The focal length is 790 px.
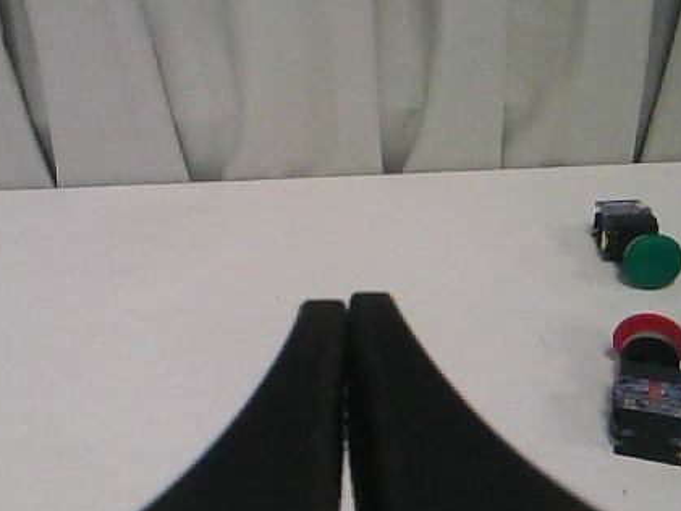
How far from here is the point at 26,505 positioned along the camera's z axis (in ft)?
1.353

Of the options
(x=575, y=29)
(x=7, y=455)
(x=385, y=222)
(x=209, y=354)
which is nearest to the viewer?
(x=7, y=455)

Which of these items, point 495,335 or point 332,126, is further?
point 332,126

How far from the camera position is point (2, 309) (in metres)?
0.569

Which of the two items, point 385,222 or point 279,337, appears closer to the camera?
point 279,337

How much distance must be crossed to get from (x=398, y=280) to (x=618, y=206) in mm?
165

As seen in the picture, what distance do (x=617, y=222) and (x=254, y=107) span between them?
0.296m

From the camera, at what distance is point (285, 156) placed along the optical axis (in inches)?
26.48

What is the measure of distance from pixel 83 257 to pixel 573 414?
0.381 metres

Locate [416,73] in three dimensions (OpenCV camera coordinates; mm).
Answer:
(62, -148, 634)

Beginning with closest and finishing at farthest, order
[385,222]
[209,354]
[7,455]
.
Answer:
1. [7,455]
2. [209,354]
3. [385,222]

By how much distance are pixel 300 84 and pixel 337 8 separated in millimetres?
70

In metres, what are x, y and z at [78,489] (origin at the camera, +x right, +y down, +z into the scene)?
(-0.131, 0.116, 0.420)

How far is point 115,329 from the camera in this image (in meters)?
0.541

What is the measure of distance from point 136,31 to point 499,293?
1.122 feet

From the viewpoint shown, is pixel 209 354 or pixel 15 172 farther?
pixel 15 172

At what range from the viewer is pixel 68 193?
2.390ft

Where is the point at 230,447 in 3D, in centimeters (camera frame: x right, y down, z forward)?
(-1.1, 1.9, 8.2)

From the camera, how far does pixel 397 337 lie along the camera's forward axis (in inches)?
4.25

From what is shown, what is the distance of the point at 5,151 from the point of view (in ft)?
2.222

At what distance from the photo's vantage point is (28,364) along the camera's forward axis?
51.3 cm

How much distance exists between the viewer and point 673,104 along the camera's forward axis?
0.647 metres

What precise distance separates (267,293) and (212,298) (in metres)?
0.039
